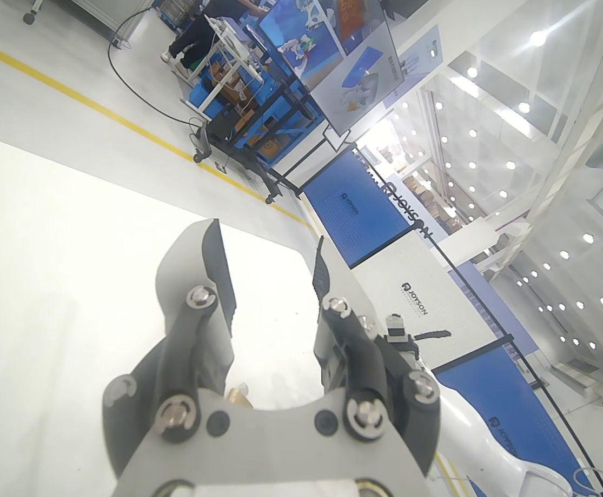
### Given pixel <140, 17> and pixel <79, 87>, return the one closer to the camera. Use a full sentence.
Comparing pixel <140, 17> and pixel <79, 87>, the smaller distance from the camera belongs to pixel <79, 87>.

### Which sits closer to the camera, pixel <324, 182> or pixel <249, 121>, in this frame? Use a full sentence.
From the camera's viewpoint, the closer of pixel <324, 182> and pixel <249, 121> is pixel <249, 121>.

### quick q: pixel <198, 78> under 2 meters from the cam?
no

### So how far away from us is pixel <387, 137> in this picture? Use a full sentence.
The camera is separated from pixel <387, 137> by 5.80 meters.

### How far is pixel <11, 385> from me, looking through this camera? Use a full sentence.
In this image, the depth of pixel <11, 385> is roughly 0.19 meters.

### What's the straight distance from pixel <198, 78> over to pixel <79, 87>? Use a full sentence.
The Euclidean distance from pixel <198, 78> to pixel <79, 87> measures 2.40 meters.

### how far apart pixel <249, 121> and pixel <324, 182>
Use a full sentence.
The distance of pixel <249, 121> from pixel <324, 182> is about 1.78 meters.

